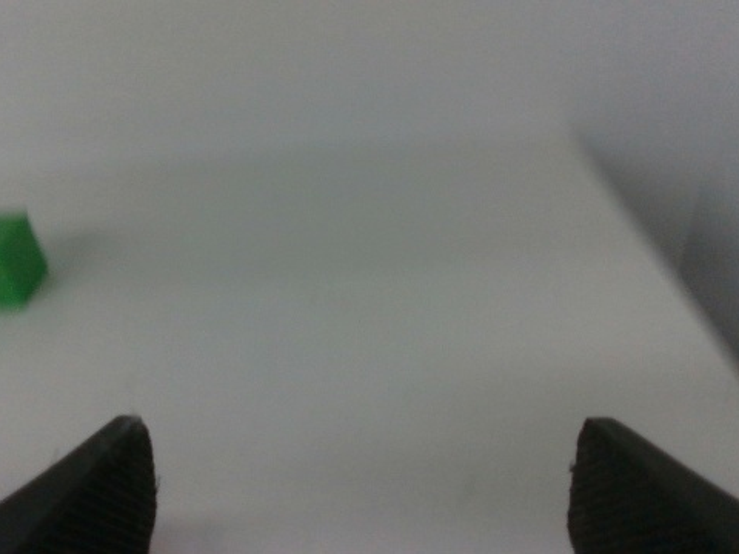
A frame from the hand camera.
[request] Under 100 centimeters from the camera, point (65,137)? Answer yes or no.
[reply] yes
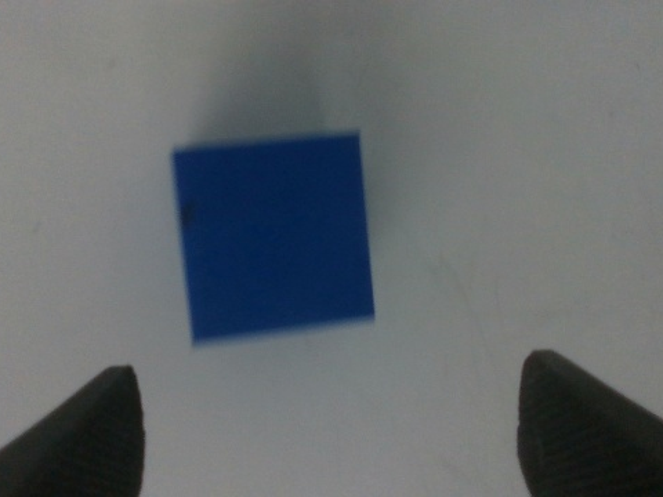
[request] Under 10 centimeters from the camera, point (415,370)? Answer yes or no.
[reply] no
